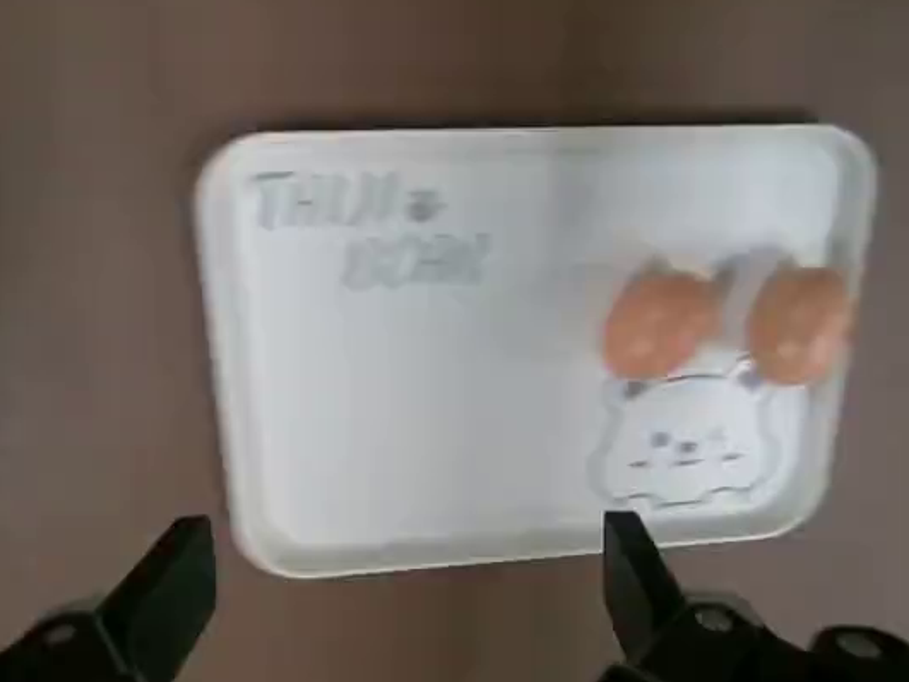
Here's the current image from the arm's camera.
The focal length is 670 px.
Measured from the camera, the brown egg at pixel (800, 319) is 30.9 cm away.
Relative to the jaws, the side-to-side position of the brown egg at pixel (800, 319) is 17.2 cm right.
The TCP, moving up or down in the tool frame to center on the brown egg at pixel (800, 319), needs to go 2.0 cm up.
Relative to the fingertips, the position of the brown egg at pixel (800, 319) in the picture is higher.
